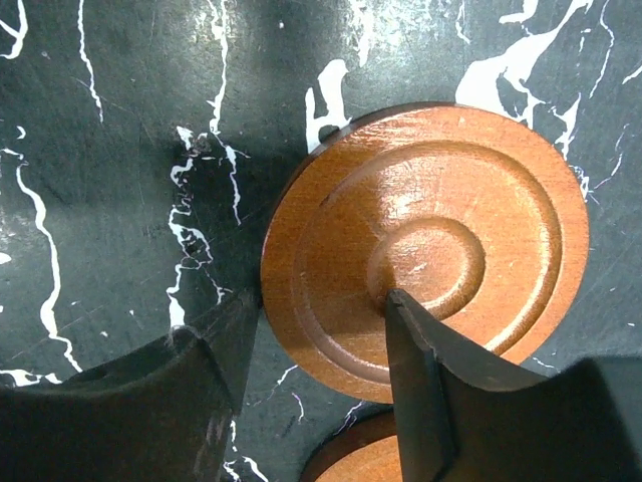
Prompt: Judging by depth only, is the point at column 226, row 378 nearer to the viewer than the point at column 506, row 447?
1. No 2. Yes
Response: 1

Prompt: What's the camera depth reading for the point at column 293, row 175?
1. 0.08 meters 2. 0.13 meters
Response: 2

Prompt: From the camera, how far is the point at column 353, row 73?
1. 0.02 meters 2. 0.12 meters 3. 0.04 meters 4. 0.07 meters
Response: 2

Prompt: Assess if the point at column 66, row 372 is at a larger distance from the camera than the point at column 91, row 70.
1. No 2. Yes
Response: 2

Prompt: For this image, determine the depth of the point at column 158, row 126.
1. 0.13 meters 2. 0.22 meters
Response: 1

